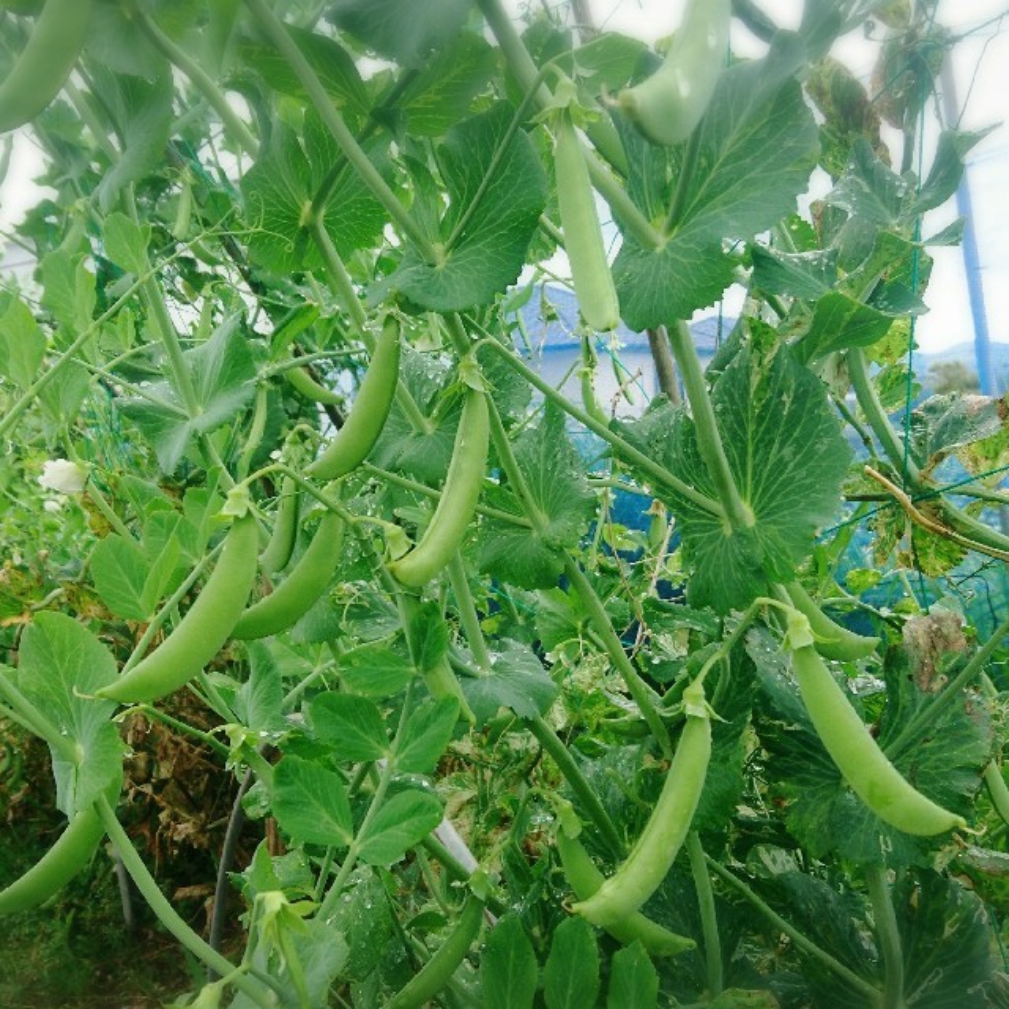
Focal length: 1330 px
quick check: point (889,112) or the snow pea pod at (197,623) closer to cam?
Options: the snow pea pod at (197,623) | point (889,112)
the snow pea pod at (197,623)
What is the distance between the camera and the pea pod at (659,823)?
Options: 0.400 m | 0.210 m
0.400 m
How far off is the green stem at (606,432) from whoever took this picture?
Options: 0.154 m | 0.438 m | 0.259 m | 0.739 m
0.438 m
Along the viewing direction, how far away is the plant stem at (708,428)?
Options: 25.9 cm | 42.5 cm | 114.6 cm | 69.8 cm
42.5 cm
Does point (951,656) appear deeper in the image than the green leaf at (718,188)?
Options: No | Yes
Yes
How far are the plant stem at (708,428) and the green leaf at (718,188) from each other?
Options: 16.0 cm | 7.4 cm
7.4 cm
